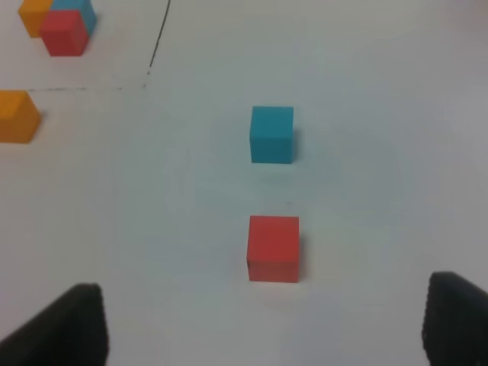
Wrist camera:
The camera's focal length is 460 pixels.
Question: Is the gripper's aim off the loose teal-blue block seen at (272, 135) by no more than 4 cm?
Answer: no

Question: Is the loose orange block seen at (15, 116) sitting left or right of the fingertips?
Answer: left

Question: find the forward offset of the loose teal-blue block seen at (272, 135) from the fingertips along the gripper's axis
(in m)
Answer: 0.315 m

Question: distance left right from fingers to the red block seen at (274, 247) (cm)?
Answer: 2.1 cm to the right

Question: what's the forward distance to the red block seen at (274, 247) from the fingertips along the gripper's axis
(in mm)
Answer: 213 mm

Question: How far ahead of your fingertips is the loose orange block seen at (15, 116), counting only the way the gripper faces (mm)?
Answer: 365 mm

